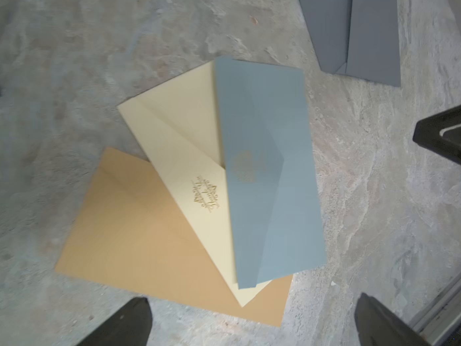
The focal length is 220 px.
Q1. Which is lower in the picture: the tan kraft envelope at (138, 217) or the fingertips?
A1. The fingertips

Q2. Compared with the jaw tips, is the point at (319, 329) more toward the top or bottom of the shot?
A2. Bottom

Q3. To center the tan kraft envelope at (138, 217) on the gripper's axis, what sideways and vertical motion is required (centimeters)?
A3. Left 10.5 centimeters, then down 3.3 centimeters

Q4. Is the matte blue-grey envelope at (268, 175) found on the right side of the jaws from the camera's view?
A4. Yes

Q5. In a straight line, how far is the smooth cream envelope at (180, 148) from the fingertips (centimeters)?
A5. 16.2 centimeters

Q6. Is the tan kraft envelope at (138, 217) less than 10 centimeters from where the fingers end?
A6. No

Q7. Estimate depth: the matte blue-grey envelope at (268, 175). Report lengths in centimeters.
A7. 24.1 centimeters

